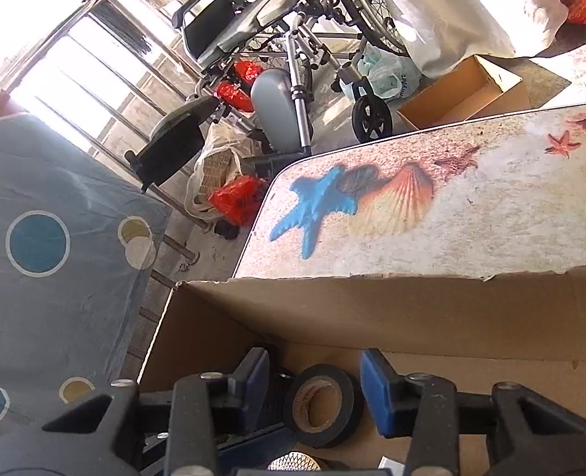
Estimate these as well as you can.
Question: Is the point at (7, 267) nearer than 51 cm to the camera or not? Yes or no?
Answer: no

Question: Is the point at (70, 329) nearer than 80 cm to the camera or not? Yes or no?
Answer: no

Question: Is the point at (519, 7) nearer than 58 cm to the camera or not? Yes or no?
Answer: no

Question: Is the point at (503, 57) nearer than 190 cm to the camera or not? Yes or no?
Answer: yes

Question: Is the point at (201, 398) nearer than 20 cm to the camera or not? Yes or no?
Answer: yes

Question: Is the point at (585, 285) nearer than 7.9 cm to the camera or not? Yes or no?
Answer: no

